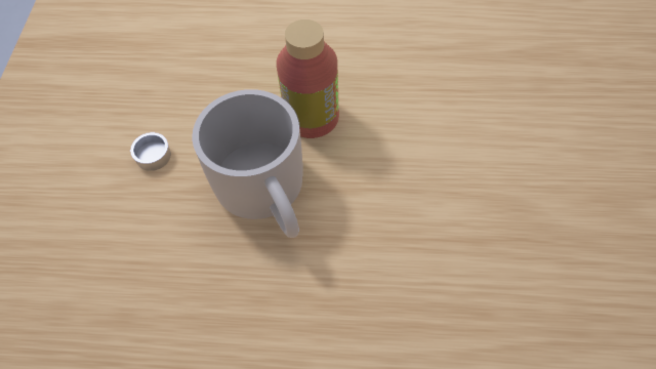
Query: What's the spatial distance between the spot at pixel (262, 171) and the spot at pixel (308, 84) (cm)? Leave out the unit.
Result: 8.6
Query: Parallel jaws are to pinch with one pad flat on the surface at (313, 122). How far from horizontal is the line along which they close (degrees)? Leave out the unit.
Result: 0
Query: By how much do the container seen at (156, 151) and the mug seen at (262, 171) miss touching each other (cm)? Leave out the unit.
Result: 4.3
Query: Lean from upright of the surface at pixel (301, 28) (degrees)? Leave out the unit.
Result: 90
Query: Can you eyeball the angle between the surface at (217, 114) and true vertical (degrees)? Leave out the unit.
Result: 0
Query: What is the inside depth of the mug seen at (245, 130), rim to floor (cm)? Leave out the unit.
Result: 6.4
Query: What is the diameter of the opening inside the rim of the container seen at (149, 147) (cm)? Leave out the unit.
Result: 2.8
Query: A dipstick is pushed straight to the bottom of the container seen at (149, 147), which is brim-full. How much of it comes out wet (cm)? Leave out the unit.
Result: 1.0
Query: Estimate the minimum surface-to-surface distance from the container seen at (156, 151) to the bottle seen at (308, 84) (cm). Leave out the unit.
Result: 10.5
